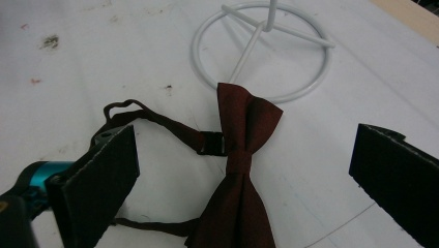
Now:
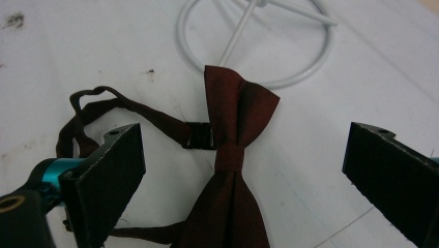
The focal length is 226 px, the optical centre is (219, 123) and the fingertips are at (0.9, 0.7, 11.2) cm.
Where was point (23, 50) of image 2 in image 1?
[57, 67]
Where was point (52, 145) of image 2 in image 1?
[83, 150]
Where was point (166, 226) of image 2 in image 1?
[182, 222]
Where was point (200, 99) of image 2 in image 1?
[212, 111]
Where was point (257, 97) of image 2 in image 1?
[263, 110]
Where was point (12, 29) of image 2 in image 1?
[48, 49]
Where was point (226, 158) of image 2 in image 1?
[236, 162]
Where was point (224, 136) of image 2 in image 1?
[234, 144]
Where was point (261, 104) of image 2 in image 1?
[266, 116]
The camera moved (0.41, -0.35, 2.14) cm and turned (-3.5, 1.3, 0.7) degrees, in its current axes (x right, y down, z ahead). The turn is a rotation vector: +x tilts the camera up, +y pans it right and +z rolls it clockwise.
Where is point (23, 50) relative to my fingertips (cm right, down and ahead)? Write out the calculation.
Match in image 1: (57, 67)
Lens distortion: small
Without the rotation = (57, 67) rotated by (3.5, -1.3, -0.7) degrees = (45, 53)
Shift in x = 45 - 23 = 22 px
Pixels from centre = 45 - 219 = -174 px
Depth = (focal length * move right - pixels from centre * move ahead) / shift = (226 * 0.41 - (-174) * 2.14) / 22 = (92.66 - (-372.36)) / 22 = 465.02 / 22 = 21.1 cm
Right of the camera ≈ -18.5 cm
Down from the camera ≈ -7.0 cm
From the fingertips = (right, down, depth) - fingertips = (-18.5, -7.0, 21.1) - (0.9, 0.7, 11.2) = (-19.4, -7.7, 9.9) cm
If I closed now, would that point be between the fingertips? no
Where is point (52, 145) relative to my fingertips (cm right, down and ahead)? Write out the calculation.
Match in image 1: (83, 150)
Lens distortion: small
Without the rotation = (83, 150) rotated by (3.5, -1.3, -0.7) degrees = (77, 138)
Shift in x = 77 - 52 = 25 px
Pixels from centre = 77 - 219 = -142 px
Depth = (focal length * move right - pixels from centre * move ahead) / shift = (226 * 0.41 - (-142) * 2.14) / 25 = (92.66 - (-303.88)) / 25 = 396.54 / 25 = 15.9 cm
Right of the camera ≈ -11.9 cm
Down from the camera ≈ 1.5 cm
From the fingertips = (right, down, depth) - fingertips = (-11.9, 1.5, 15.9) - (0.9, 0.7, 11.2) = (-12.8, 0.8, 4.7) cm
If I closed now, would that point be between the fingertips? no
